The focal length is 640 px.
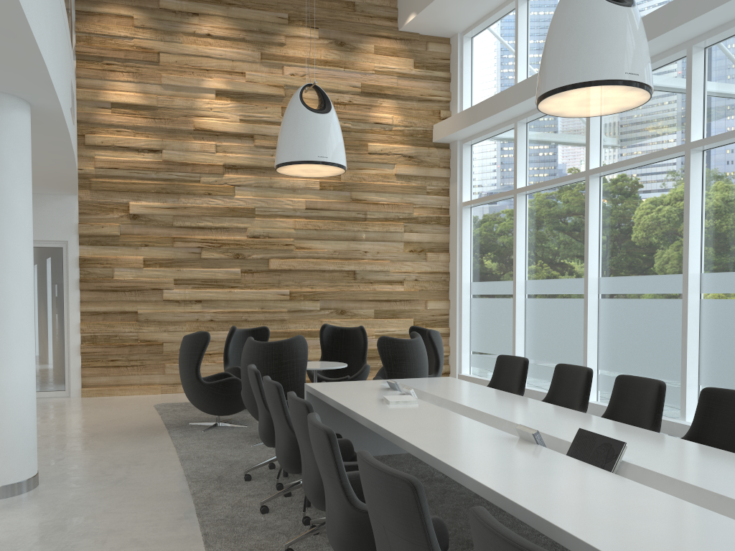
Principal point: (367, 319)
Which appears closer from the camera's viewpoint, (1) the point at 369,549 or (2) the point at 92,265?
(1) the point at 369,549

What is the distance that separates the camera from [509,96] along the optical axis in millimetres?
9240

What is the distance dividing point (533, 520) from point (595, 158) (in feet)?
22.9

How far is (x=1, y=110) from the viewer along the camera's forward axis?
15.8 ft

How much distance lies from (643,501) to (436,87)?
32.9 feet

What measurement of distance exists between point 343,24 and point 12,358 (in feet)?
26.9

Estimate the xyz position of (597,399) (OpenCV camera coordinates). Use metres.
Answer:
(3.05, 1.06, 8.45)

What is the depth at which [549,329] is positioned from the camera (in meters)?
9.34

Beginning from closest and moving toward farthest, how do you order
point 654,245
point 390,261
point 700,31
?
1. point 700,31
2. point 654,245
3. point 390,261

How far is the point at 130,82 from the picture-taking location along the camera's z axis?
9.84m

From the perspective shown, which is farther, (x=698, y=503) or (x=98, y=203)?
(x=98, y=203)

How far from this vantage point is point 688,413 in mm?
6929

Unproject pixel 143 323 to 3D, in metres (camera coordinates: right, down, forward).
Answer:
(-3.51, 0.06, 10.00)

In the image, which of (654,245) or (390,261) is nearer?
(654,245)

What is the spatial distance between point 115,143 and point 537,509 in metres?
9.29

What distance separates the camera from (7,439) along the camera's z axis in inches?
193

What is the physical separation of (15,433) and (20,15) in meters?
3.05

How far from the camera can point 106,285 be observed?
9812 mm

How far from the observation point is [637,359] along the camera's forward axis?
7.79 m

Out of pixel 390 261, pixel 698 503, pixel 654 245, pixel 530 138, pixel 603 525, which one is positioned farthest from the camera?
pixel 390 261

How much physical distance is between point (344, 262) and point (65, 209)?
4423mm

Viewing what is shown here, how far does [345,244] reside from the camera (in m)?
10.9

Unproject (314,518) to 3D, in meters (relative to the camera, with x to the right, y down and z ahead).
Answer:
(-0.37, 1.38, 4.42)
